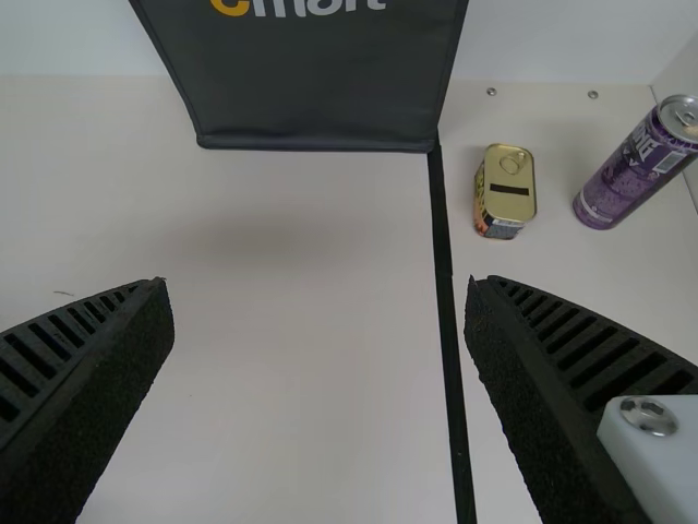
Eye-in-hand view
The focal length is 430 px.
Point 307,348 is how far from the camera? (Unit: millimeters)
It's 433 millimeters away.

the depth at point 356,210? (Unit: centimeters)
50.1 centimeters.

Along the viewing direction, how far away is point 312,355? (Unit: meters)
It's roughly 0.431 meters from the lens.

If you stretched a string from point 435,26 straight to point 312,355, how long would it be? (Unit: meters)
Just about 0.331 meters.

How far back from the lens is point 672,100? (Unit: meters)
It's 0.375 meters away.

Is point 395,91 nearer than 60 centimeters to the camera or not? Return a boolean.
true

